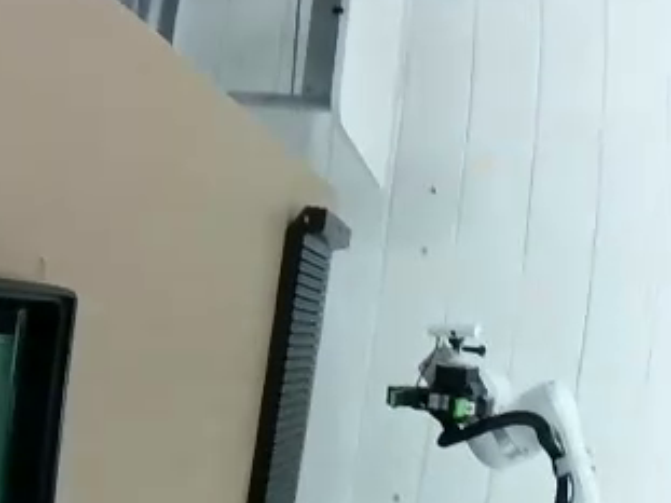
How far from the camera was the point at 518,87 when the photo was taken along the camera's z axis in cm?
210.3

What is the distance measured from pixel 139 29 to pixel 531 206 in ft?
5.444

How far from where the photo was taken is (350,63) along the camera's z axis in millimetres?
1280

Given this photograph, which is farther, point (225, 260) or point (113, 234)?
point (225, 260)

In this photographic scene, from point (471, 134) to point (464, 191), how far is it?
0.158 m

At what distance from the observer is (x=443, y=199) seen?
211.0cm

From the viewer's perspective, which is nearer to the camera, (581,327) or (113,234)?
(113,234)

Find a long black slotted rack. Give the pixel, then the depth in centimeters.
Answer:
(285,393), 96.4 centimeters

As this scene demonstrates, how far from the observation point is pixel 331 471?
2.072m

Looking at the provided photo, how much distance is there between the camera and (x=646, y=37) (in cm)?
204.4

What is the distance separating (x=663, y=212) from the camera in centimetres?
197.6

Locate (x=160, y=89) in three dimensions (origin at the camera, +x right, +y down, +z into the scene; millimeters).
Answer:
(-131, -126, 582)

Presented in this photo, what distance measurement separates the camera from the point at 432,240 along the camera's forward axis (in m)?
2.102

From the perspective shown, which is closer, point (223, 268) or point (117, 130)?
point (117, 130)

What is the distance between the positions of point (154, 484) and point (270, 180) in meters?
0.377

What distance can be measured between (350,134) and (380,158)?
300 mm

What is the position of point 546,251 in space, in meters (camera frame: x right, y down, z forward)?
(0.561, -0.010, 2.030)

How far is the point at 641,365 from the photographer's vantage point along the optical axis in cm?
193.5
